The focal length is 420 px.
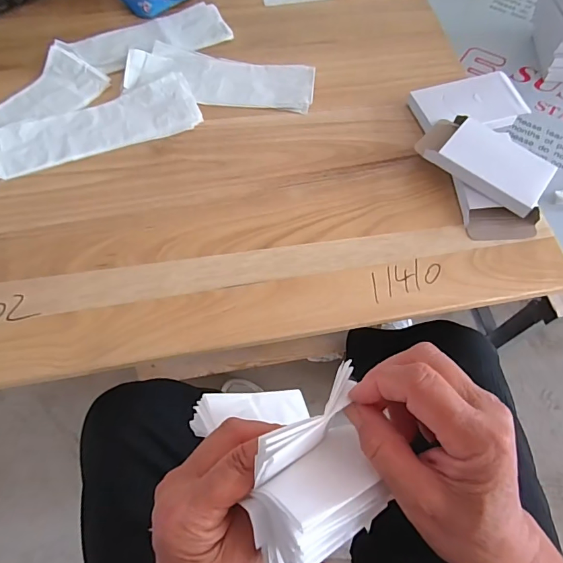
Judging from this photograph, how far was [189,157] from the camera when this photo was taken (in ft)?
1.810

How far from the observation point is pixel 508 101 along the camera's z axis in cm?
56.0

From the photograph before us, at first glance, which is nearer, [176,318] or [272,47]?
[176,318]

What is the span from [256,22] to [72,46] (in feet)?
0.902

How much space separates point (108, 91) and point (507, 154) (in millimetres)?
539

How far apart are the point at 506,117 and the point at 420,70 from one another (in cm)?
15.4

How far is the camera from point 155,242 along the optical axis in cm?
49.7

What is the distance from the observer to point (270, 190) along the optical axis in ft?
1.717

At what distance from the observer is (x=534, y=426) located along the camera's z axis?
0.874 metres

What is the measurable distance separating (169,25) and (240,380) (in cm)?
67.0

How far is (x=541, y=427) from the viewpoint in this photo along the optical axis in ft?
2.868

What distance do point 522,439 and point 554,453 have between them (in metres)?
0.586

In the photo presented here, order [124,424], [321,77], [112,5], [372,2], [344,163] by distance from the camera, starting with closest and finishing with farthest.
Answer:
[124,424] → [344,163] → [321,77] → [372,2] → [112,5]

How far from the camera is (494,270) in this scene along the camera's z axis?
1.534ft

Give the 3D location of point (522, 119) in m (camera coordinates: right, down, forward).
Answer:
(0.385, -0.258, 0.640)

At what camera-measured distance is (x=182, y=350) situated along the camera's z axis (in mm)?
431

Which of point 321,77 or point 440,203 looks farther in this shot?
point 321,77

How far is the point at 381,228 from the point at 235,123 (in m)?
0.251

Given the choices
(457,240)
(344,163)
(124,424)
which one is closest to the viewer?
(124,424)

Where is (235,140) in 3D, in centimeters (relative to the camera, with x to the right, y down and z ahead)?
(-6.0, -18.8, 56.5)

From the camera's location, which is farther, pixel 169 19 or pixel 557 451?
pixel 557 451

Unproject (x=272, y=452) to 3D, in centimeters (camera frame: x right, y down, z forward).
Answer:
(-0.4, 7.9, 19.5)

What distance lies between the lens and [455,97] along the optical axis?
56.3 cm
